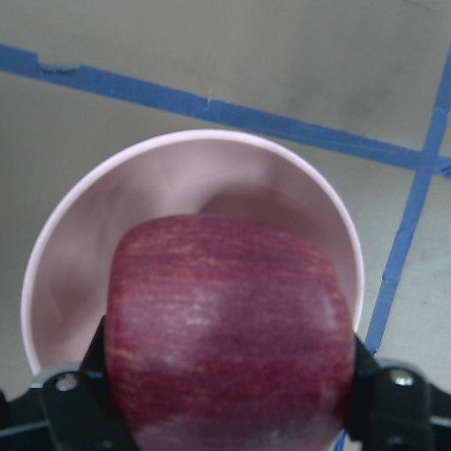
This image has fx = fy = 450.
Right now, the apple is 43 mm from the gripper tips.
